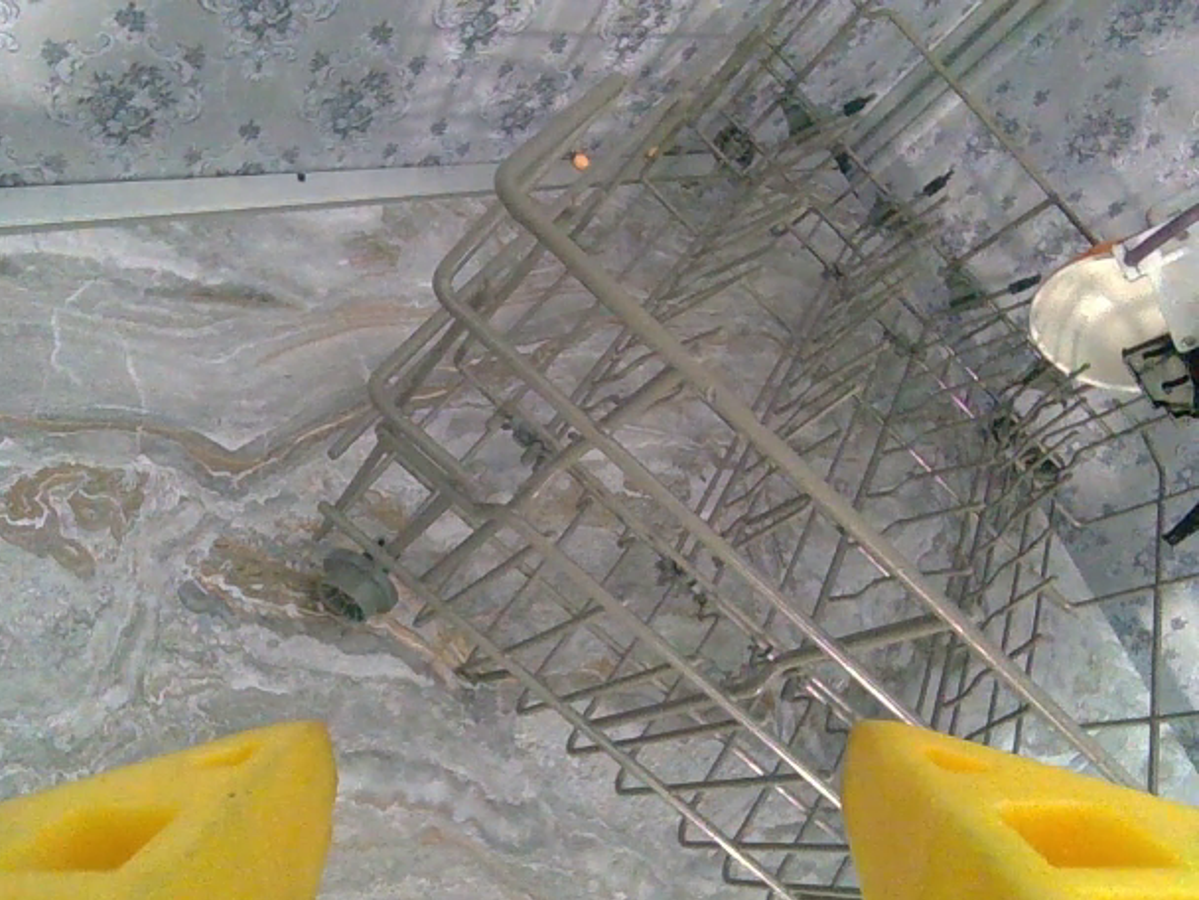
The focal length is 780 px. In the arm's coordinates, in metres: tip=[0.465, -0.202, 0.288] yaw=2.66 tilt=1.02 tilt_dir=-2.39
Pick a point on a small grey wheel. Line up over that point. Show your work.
Small grey wheel: pixel (355, 585)
Where the gripper would land: (272, 847)
Error right in the picture ≈ 0.012 m
Error up in the picture ≈ 0.100 m
Picture right, in the arm's axes = (cos(yaw), sin(yaw)) = (cos(2.66), sin(2.66)) = (-0.886, 0.463)
Picture up, in the arm's axes = (-sin(yaw), cos(yaw)) = (-0.463, -0.886)
Move = error right × picture right + error up × picture up = 0.012 × (-0.886, 0.463) + 0.100 × (-0.463, -0.886) = (-0.057, -0.083) m
New position = tip + move = (0.465, -0.202) + (-0.057, -0.083) = (0.408, -0.285) m
Length of the move = √((-0.057)² + (-0.083)²) = 0.101 m
Already lined up (within 0.02 m)? 0.101 ≥ 0.02, so no
